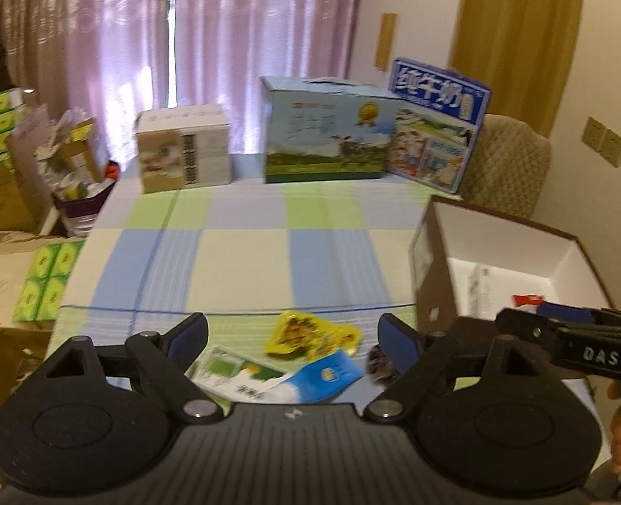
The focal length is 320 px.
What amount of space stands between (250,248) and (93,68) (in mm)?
1416

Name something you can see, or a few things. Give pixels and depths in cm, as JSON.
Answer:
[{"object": "checked tablecloth", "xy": [243, 264], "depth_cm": 47.1}]

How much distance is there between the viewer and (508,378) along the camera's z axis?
6.5 cm

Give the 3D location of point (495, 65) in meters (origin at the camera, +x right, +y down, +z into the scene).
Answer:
(0.508, -0.495, 0.637)

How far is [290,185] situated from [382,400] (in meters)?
0.61

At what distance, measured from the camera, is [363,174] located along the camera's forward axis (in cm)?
69.7

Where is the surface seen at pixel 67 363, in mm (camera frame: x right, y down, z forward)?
(-71, 34, 68)

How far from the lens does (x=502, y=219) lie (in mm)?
470

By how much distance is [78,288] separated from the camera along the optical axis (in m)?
0.38

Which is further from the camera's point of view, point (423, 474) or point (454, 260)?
point (454, 260)

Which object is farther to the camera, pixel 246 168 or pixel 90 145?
pixel 90 145

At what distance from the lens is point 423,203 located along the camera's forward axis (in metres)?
0.67

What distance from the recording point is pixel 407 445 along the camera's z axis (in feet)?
0.17

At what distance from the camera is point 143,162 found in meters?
0.52

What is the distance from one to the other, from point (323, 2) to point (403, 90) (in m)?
0.91

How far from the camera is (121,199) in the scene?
53.7 cm

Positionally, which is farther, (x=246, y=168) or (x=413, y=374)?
(x=246, y=168)

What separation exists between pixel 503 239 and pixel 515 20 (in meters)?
0.63
